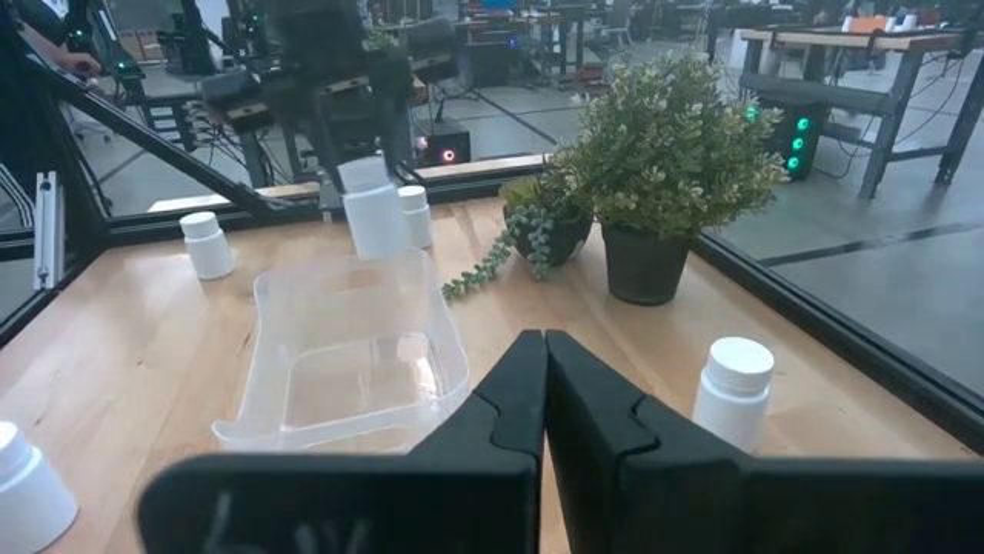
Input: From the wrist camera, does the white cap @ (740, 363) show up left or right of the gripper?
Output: Right.
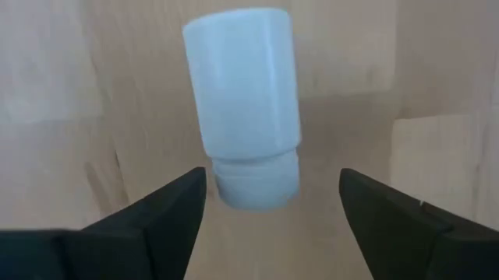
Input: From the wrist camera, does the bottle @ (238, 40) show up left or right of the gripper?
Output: Left.
